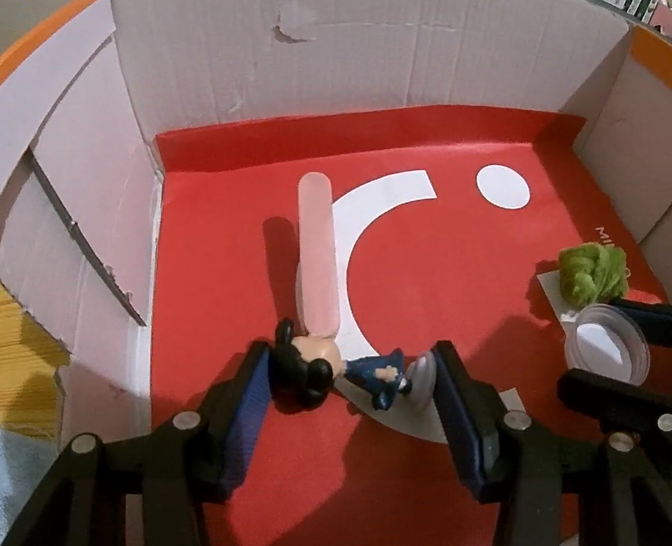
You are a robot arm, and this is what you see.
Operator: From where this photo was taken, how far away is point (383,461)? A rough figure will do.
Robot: 11 cm
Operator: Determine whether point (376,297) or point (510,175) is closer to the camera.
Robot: Point (376,297)
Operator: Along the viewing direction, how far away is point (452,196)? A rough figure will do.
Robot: 17 cm
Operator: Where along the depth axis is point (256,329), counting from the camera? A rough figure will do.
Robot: 14 cm
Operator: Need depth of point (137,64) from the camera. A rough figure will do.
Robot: 12 cm
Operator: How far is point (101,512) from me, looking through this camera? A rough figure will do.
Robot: 5 cm
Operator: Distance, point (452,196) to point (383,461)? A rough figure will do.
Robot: 13 cm
